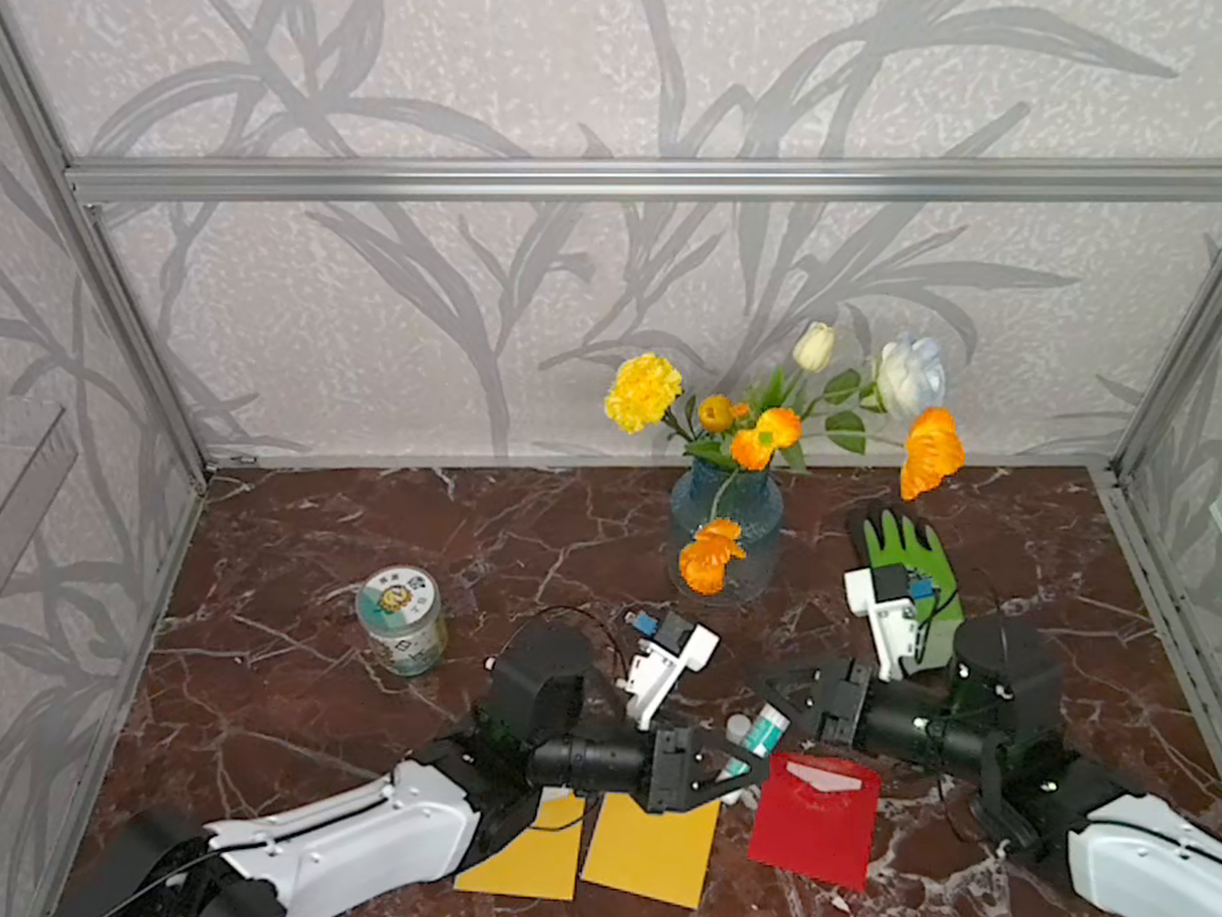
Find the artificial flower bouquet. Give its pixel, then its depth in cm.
(905, 400), 83.2 cm
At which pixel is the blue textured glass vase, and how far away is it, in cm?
(751, 499), 101.4 cm
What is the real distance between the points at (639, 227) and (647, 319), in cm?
11.7
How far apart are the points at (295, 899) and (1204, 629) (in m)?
1.058
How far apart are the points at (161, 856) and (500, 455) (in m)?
0.851
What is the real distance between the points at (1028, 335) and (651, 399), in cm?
52.6
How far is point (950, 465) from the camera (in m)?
0.757
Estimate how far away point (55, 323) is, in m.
0.986
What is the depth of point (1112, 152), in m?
0.969
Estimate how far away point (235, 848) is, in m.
0.487
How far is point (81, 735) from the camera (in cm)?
102.3
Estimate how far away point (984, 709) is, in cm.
64.6
